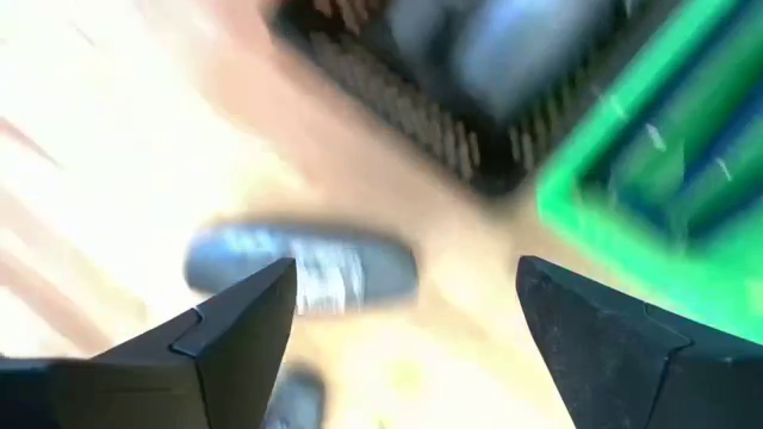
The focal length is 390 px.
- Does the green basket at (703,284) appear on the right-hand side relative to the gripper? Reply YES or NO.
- YES
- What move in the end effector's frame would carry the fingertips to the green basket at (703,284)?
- right: 127mm; down: 29mm; forward: 47mm
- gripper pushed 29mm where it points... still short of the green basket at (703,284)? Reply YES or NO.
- YES
